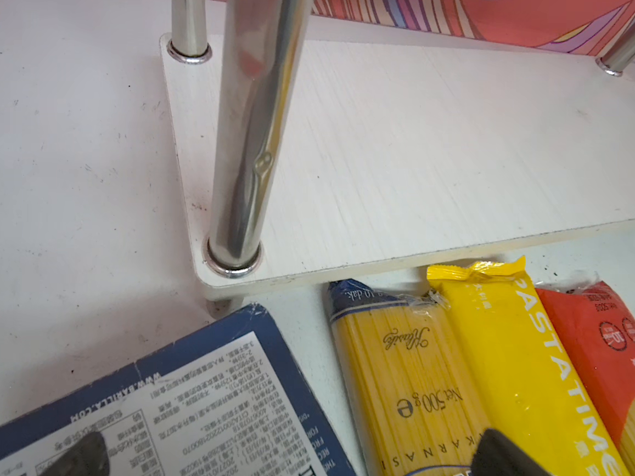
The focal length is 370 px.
Looking through the camera, pixel (502,40) is about 614 millimetres away.
The z-distance from the camera to pixel (347,234) is 219 millimetres.
The distance from the camera to pixel (254,369) comes out to 156 millimetres.
Between pixel (287,446) and pixel (264,283), the one closer to the camera is pixel (287,446).
In the depth comparison of pixel (132,211) and pixel (622,95), the closer one is pixel (132,211).
